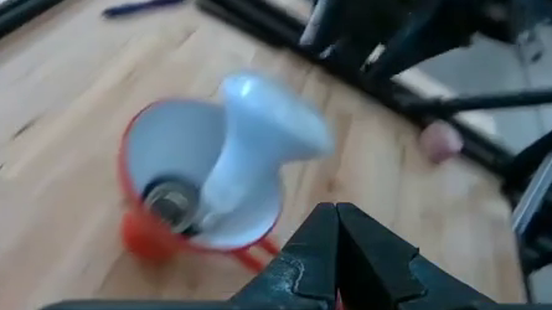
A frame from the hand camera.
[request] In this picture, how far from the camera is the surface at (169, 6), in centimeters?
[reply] 58.6 centimeters
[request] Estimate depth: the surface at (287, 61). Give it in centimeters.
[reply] 63.0 centimeters
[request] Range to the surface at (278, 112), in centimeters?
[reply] 27.0 centimeters
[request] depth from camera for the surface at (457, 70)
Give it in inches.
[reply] 105.9 inches
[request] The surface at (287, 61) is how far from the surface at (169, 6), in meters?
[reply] 0.188 meters
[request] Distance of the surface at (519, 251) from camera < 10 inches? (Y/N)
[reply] N
